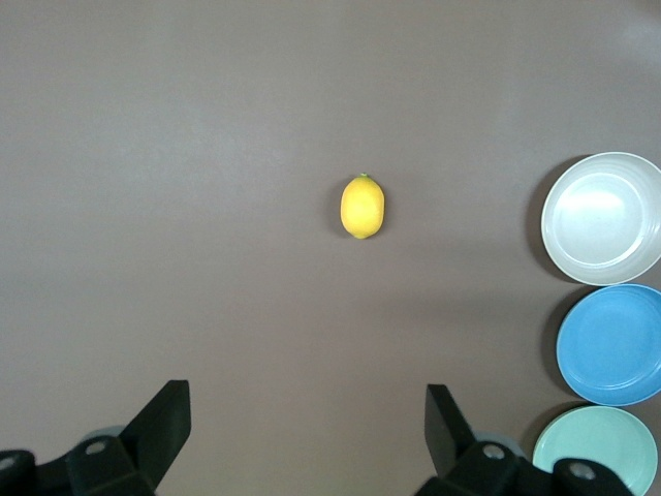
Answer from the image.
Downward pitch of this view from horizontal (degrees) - 83 deg
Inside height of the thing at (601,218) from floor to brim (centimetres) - 1.3 centimeters
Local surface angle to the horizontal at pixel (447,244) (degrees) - 0 deg
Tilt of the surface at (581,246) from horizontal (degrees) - 2 deg
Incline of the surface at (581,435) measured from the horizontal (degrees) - 1 deg
